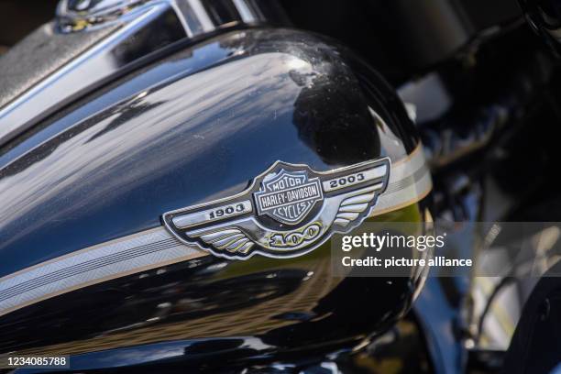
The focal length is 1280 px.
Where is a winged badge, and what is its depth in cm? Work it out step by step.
Pixel: (283, 211)
Endpoints: (177, 236), (386, 185)
Size in pixels = sqrt((386 - 177)^2 + (236 - 185)^2) = 215 px
Physical size ≈ 15.0 cm
Distance from the camera = focal length * physical size / size in pixels = 1280 * 15.0 / 215 = 89.3 cm
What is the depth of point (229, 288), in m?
0.892
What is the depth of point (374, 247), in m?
0.936
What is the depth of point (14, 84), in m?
0.954
